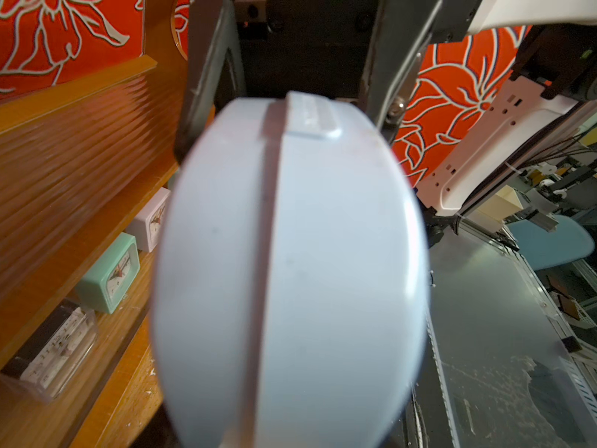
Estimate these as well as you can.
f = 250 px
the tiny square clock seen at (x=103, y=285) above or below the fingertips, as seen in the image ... above
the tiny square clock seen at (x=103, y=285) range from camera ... 23.4 cm
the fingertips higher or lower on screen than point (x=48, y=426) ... higher
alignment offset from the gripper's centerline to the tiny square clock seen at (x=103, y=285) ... left 14.9 cm, then down 7.1 cm
